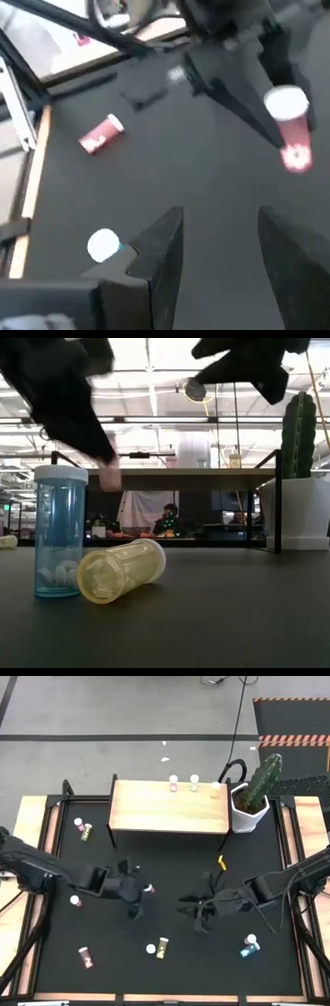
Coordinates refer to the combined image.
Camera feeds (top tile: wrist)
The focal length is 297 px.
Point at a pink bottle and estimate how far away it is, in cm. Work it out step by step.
Position in the image: (293, 129)
Edges: (281, 86), (307, 169)
Size in the image = √((307 - 281)² + (169 - 86)²) = 87 px
True size ≈ 6.5 cm
Depth = focal length × true size / size in the image = 297 × 6.5 / 87 = 22.2 cm
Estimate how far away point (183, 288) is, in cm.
28.0
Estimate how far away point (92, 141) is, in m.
0.432
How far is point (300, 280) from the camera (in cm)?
7.2
